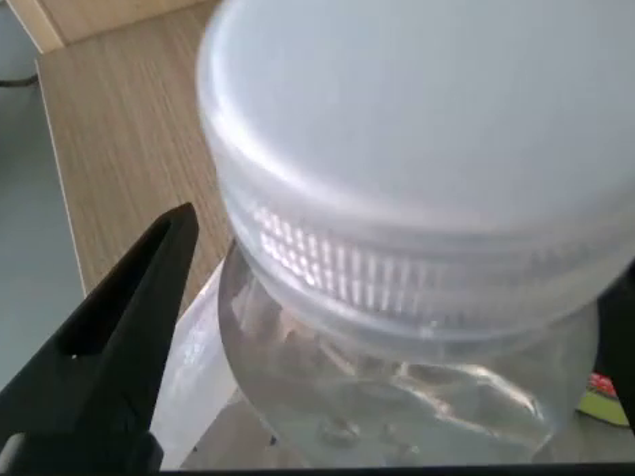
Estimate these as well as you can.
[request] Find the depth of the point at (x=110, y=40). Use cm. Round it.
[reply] 38 centimetres
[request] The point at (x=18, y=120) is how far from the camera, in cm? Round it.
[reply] 133 centimetres
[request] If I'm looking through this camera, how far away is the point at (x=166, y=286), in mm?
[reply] 97 millimetres
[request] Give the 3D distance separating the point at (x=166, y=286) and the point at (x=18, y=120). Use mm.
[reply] 1534 millimetres
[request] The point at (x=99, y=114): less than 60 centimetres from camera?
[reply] yes
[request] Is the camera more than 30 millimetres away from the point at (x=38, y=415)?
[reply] yes
